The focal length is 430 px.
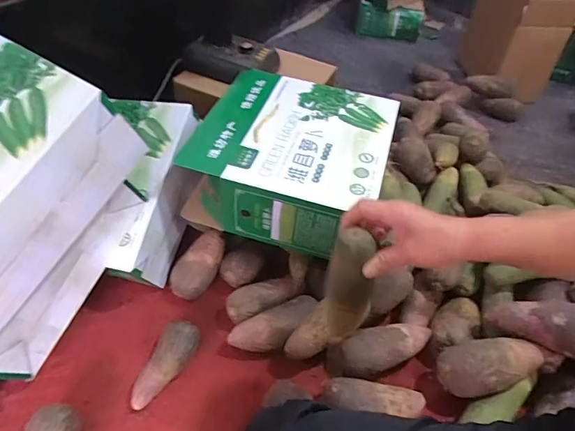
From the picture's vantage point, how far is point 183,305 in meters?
0.836

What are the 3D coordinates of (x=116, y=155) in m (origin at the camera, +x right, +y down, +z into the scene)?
(-0.247, -0.086, 0.616)

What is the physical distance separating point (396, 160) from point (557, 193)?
46.4 centimetres

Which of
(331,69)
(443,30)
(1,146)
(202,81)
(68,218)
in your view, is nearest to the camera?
(1,146)

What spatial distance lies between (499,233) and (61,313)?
66.9 centimetres

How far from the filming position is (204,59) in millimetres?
1165

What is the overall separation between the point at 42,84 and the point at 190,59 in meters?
0.688

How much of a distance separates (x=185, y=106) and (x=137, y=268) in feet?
1.098

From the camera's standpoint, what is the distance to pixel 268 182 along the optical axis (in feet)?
2.345

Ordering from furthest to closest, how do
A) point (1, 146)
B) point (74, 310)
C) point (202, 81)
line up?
point (202, 81), point (74, 310), point (1, 146)

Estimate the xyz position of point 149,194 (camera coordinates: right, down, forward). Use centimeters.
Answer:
(-25.6, -3.8, 79.0)

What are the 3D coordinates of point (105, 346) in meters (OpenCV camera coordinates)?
(-0.328, 0.236, 0.767)

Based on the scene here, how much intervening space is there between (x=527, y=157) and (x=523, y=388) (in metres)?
0.766

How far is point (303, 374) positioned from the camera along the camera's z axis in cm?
75.3

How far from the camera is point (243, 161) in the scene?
749 millimetres

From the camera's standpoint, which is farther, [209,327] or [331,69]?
[331,69]

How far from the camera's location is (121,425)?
681 millimetres

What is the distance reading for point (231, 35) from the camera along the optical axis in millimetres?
1213

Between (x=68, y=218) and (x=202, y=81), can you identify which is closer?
(x=68, y=218)

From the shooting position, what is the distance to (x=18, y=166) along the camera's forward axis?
0.509 meters

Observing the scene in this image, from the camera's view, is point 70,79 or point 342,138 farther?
point 342,138

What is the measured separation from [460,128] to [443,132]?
7.0 cm

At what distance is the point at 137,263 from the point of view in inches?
29.78
